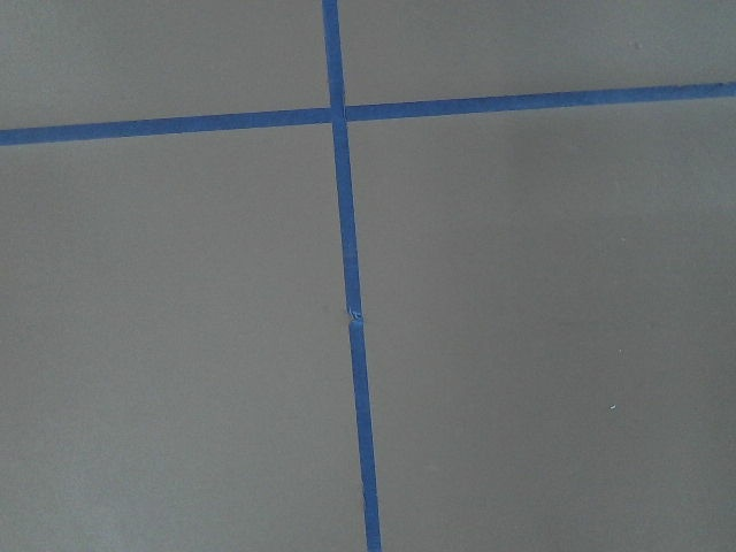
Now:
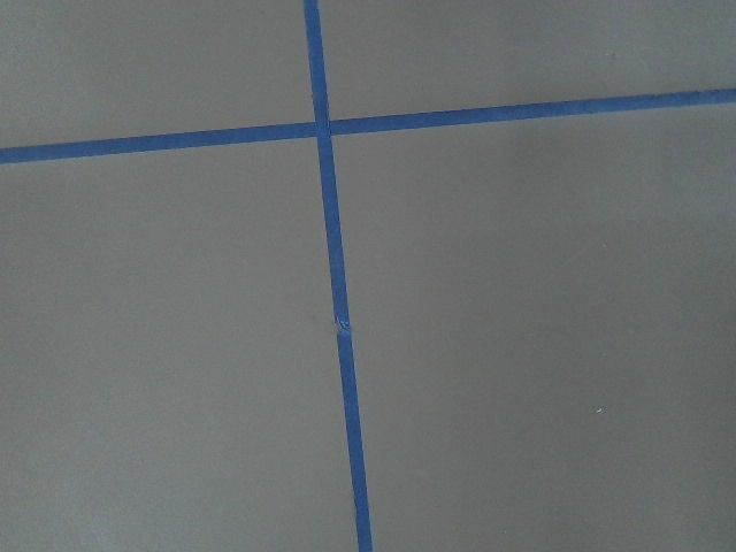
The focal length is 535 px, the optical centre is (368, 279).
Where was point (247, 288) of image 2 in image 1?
[259, 276]
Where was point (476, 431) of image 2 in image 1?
[488, 426]
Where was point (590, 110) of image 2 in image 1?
[611, 101]
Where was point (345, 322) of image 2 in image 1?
[357, 313]
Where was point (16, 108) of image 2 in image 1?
[25, 88]
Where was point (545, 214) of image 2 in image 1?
[563, 206]
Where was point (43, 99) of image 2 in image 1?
[52, 79]
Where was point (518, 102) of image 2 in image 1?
[537, 91]
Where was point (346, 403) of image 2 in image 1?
[357, 395]
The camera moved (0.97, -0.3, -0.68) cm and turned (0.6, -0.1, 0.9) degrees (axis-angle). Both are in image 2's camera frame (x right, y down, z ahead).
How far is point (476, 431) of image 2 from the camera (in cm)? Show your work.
Match in image 1: (488, 426)
Lens distortion: small
Corrected for the turn = (488, 426) rotated by (-0.6, 0.1, -0.9) degrees = (492, 430)
Disparity in x = 492 - 476 = 16 px
Pixels from centre = 492 - 368 = 124 px
Depth = (focal length * move right - pixels from centre * move ahead) / disparity = (535 * 0.97 - 124 * (-0.68)) / 16 = (518.95 - (-84.32)) / 16 = 603.27 / 16 = 37.7 cm
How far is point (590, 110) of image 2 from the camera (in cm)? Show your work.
Match in image 1: (611, 101)
Lens distortion: small
Corrected for the turn = (611, 101) rotated by (-0.6, 0.1, -0.9) degrees = (609, 103)
Disparity in x = 609 - 590 = 19 px
Pixels from centre = 609 - 368 = 241 px
Depth = (focal length * move right - pixels from centre * move ahead) / disparity = (535 * 0.97 - 241 * (-0.68)) / 19 = (518.95 - (-163.88)) / 19 = 682.83 / 19 = 35.9 cm
